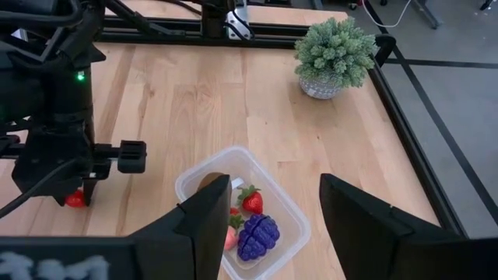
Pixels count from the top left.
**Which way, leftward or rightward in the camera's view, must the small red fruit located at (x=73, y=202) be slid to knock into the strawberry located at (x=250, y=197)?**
rightward

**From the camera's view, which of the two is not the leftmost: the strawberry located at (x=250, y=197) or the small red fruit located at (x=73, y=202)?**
the strawberry

